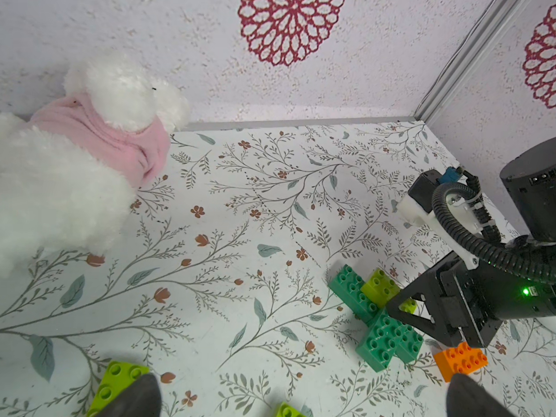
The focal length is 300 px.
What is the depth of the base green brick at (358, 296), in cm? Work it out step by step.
Real size: about 6.5 cm
Edges: (337, 274), (375, 314)
Size in the image = sqrt((375 - 337)^2 + (314 - 274)^2) = 55 px
Depth = focal length * real size / size in the image = 300 * 6.5 / 55 = 35.5 cm
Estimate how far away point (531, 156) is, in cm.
21.8
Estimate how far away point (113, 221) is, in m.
0.288
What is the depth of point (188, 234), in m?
0.356
